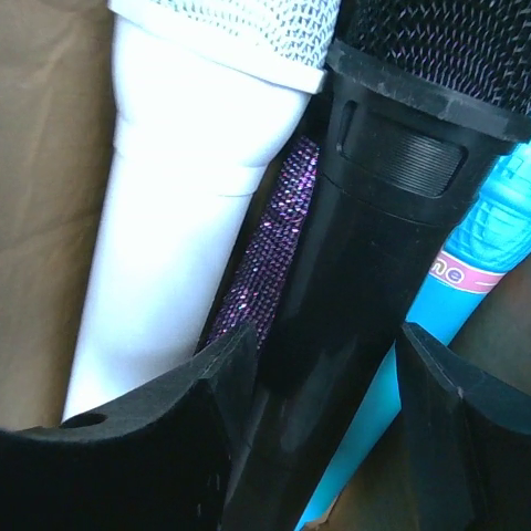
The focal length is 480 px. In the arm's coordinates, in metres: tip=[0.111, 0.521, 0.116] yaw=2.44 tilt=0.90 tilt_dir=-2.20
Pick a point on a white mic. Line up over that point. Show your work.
White mic: pixel (218, 61)
Where the gripper would land: (306, 327)
Offset right in the picture ~ -0.011 m
Offset up in the picture ~ 0.058 m
Picture right, in the arm's axes = (cos(yaw), sin(yaw)) = (cos(2.44), sin(2.44)) = (-0.764, 0.645)
Picture up, in the arm's axes = (-sin(yaw), cos(yaw)) = (-0.645, -0.764)
Move = offset right * picture right + offset up * picture up = -0.011 * (-0.764, 0.645) + 0.058 * (-0.645, -0.764) = (-0.029, -0.051) m
Target = tip + move = (0.111, 0.521) + (-0.029, -0.051) = (0.082, 0.470) m
Distance to move = sqrt((-0.029)**2 + (-0.051)**2) = 0.059 m
Already lined up (within 0.02 m)? 0.059 >= 0.02, so no
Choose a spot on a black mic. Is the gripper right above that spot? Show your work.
Black mic: pixel (439, 65)
Where the gripper would land: (306, 327)
Offset right in the picture ~ 0.035 m
Offset up in the picture ~ 0.058 m
Picture right, in the arm's axes = (cos(yaw), sin(yaw)) = (cos(2.44), sin(2.44)) = (-0.764, 0.645)
Picture up, in the arm's axes = (-sin(yaw), cos(yaw)) = (-0.645, -0.764)
Move = offset right * picture right + offset up * picture up = 0.035 * (-0.764, 0.645) + 0.058 * (-0.645, -0.764) = (-0.064, -0.022) m
Target = tip + move = (0.111, 0.521) + (-0.064, -0.022) = (0.047, 0.499) m
Distance to move = sqrt((-0.064)**2 + (-0.022)**2) = 0.068 m
Lined up (within 0.02 m)? 0.068 >= 0.02, so no
